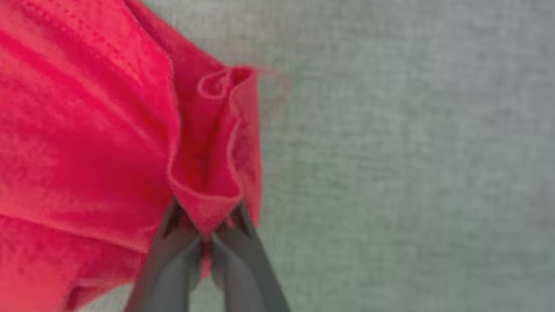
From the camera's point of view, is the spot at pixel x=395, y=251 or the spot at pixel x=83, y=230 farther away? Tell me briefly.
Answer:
The spot at pixel x=395, y=251.
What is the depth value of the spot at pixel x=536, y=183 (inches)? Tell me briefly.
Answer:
Depth: 5.5 inches.
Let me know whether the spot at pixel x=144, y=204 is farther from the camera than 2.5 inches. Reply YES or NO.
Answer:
YES.
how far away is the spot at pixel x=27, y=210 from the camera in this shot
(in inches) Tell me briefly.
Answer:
I'd say 4.1 inches.
